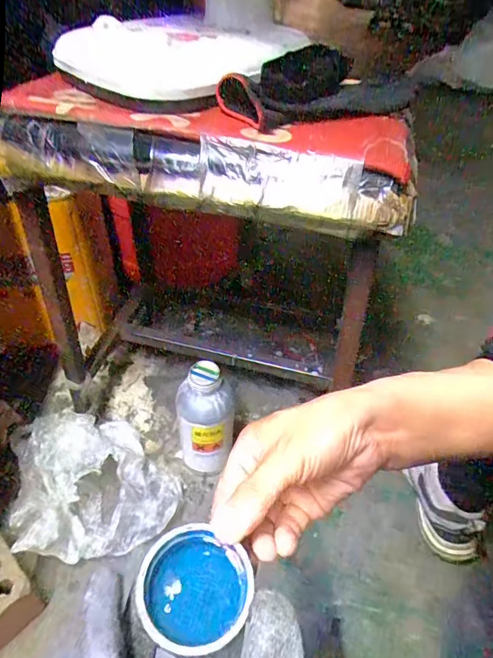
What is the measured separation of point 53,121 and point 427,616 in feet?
2.44

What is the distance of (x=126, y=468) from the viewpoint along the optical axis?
2.046ft

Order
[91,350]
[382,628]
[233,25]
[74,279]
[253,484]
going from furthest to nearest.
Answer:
[91,350] > [74,279] > [382,628] > [233,25] > [253,484]

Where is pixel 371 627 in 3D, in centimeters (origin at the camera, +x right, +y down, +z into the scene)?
(16.5, 39.5, 55.7)

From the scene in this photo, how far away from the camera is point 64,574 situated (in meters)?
0.58

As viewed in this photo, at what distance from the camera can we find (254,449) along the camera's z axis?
263mm

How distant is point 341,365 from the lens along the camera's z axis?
0.68 meters

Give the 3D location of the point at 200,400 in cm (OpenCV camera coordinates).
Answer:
(-6.5, 9.9, 58.5)

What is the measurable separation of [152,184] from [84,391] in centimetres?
41.3

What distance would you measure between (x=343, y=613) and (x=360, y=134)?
58.8 centimetres

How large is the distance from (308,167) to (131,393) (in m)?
0.59

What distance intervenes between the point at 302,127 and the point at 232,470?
0.990 feet

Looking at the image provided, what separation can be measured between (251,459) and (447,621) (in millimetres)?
506

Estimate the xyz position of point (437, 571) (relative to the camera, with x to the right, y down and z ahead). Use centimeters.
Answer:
(27.7, 35.2, 60.9)

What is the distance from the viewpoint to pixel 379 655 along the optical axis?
536 mm

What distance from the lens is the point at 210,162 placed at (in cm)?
37.3

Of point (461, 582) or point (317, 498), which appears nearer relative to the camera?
point (317, 498)

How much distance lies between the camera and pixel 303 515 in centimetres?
25.8

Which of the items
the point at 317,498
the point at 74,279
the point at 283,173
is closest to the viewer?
the point at 317,498

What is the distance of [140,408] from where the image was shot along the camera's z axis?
787mm

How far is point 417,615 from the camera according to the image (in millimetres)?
568

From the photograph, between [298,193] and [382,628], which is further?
[382,628]
